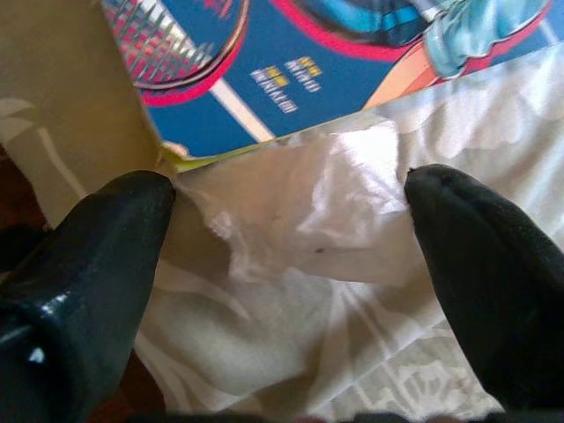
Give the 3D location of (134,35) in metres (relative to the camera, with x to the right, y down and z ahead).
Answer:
(-0.036, -0.044, 0.088)

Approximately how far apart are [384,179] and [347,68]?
0.117ft

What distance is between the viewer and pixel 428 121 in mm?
133

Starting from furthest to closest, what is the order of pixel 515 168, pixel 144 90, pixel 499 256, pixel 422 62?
pixel 515 168 → pixel 422 62 → pixel 144 90 → pixel 499 256

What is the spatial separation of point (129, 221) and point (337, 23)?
81 millimetres

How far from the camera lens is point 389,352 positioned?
5.08 inches

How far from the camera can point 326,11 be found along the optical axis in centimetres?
10.2

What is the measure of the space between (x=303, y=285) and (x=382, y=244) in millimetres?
30

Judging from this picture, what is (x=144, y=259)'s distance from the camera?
8.0 centimetres

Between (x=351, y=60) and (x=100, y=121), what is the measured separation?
0.250 feet

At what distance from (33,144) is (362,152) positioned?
0.314 feet

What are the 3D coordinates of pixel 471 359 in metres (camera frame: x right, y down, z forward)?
(0.040, 0.031, 0.073)

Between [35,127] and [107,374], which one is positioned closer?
[107,374]

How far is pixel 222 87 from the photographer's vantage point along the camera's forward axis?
94 millimetres

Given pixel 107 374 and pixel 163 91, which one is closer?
pixel 107 374

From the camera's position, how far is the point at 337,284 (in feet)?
0.39

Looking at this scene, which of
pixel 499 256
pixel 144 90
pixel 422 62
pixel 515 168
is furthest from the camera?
pixel 515 168

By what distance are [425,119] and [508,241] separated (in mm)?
81

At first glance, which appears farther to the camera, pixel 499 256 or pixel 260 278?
pixel 260 278

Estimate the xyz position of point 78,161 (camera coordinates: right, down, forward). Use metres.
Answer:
(-0.060, -0.014, 0.106)

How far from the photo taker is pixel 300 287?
0.12m

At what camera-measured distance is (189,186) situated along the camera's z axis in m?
0.10

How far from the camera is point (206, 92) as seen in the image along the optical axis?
0.09 meters
